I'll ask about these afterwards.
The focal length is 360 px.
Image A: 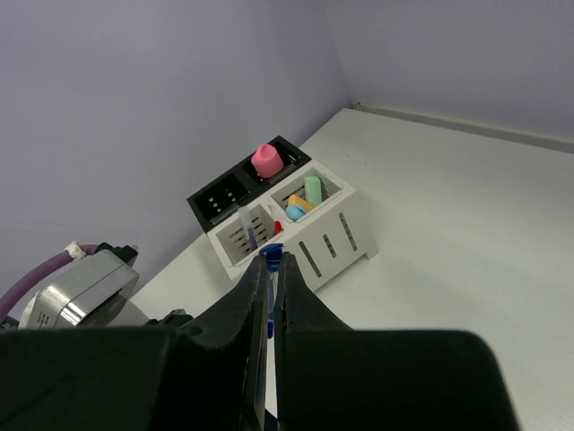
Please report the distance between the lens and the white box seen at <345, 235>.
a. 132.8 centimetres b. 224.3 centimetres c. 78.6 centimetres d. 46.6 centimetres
d
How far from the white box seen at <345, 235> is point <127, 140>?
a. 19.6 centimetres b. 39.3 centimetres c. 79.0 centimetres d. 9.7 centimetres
b
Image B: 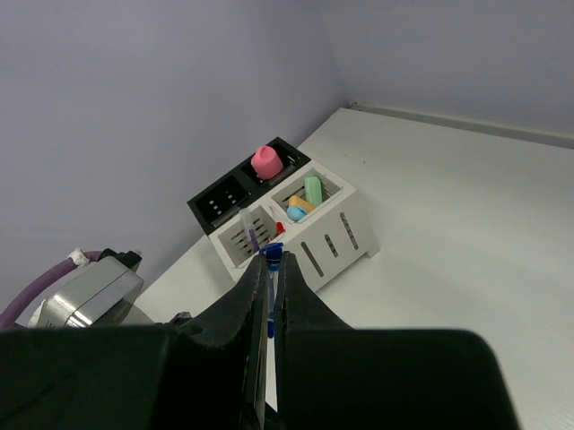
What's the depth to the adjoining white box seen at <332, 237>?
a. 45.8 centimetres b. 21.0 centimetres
a
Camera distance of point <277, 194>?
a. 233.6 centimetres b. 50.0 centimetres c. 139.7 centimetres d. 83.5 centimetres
b
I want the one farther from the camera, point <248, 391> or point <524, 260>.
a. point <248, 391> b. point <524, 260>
b
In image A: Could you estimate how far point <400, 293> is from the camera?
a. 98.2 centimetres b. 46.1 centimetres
b
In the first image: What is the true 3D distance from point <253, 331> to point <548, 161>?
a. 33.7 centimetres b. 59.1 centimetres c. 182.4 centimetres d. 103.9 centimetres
b
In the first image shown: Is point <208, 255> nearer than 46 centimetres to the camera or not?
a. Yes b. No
b
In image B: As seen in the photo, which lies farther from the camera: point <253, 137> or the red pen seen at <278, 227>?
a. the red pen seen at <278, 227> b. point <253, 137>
b
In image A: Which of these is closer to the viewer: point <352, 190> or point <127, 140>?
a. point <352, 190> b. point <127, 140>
a
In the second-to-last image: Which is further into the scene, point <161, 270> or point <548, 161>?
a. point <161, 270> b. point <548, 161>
a
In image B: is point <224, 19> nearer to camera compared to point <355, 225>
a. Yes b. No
b
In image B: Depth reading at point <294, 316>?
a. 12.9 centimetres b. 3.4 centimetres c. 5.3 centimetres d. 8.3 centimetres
d
